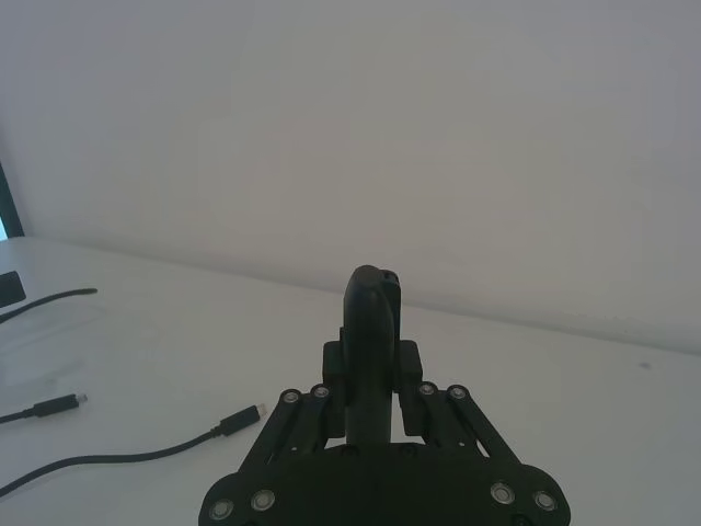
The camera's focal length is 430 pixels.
Measured from the camera, is the point at (290, 381) farther than the point at (157, 319)?
No
Measured from the camera, is the point at (76, 399) farther than the point at (509, 256)?
No
Measured from the camera, is the point at (355, 162) farther than the point at (156, 248)?
No
distance from the point at (156, 248) to the point at (76, 399)? Answer in millimeters. Number only.
346
How far into the scene is the point at (25, 161), counting from the camera? Answer in millimeters. Number only.
669
